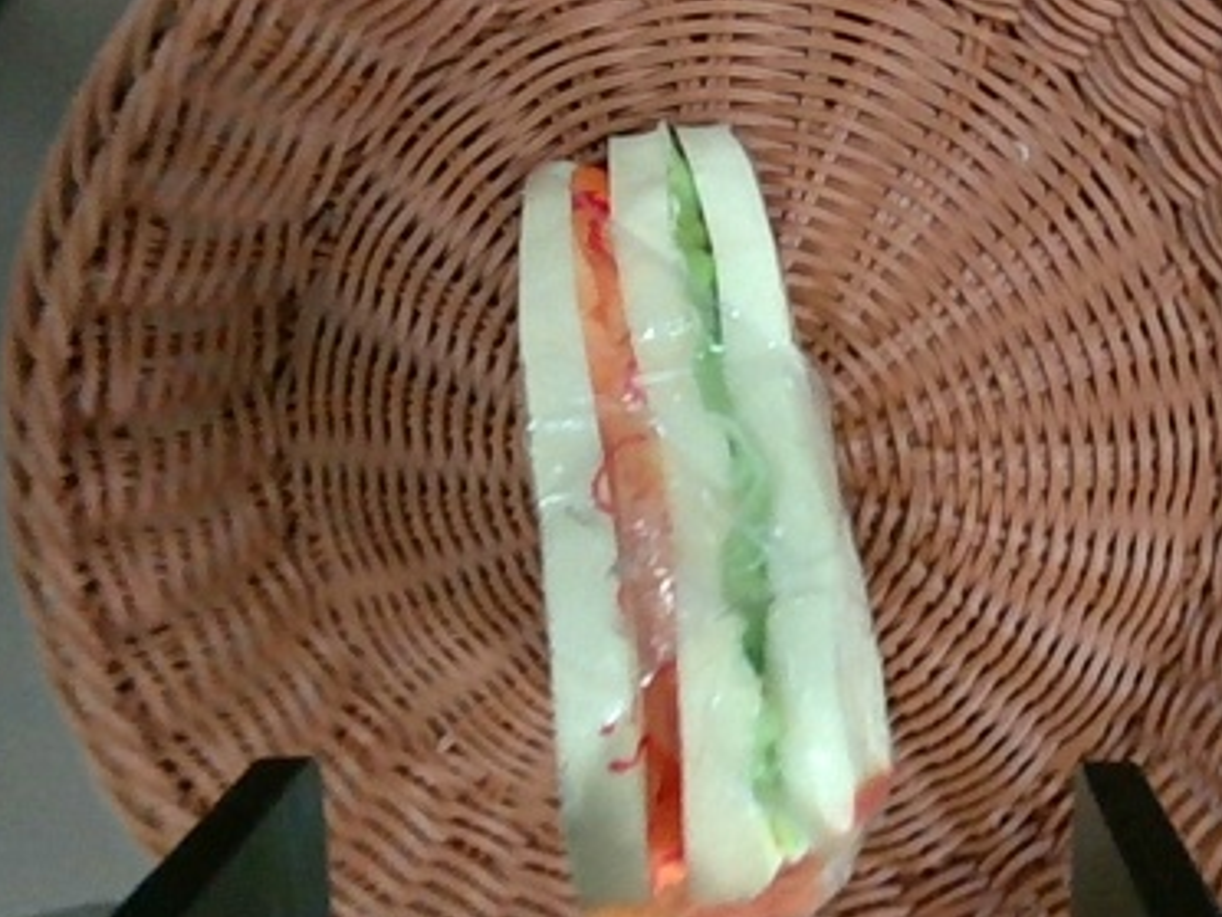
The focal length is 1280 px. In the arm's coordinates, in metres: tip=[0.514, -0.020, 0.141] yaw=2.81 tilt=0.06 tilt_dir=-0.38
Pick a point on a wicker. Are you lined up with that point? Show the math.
Wicker: pixel (1125, 294)
Going straight down, the gripper lands at: (736, 682)
Gap right in the picture ≈ 0.075 m
Gap up in the picture ≈ 0.048 m
Picture right, in the arm's axes = (cos(yaw), sin(yaw)) = (cos(2.81), sin(2.81)) = (-0.946, 0.326)
Picture up, in the arm's axes = (-sin(yaw), cos(yaw)) = (-0.326, -0.946)
Move = gap right × picture right + gap up × picture up = 0.075 × (-0.946, 0.326) + 0.048 × (-0.326, -0.946) = (-0.087, -0.021) m
Goal = tip + move = (0.514, -0.020) + (-0.087, -0.021) = (0.427, -0.041) m
Length of the move = √((-0.087)² + (-0.021)²) = 0.089 m
Lined up (within 0.02 m)? 0.089 ≥ 0.02, so no
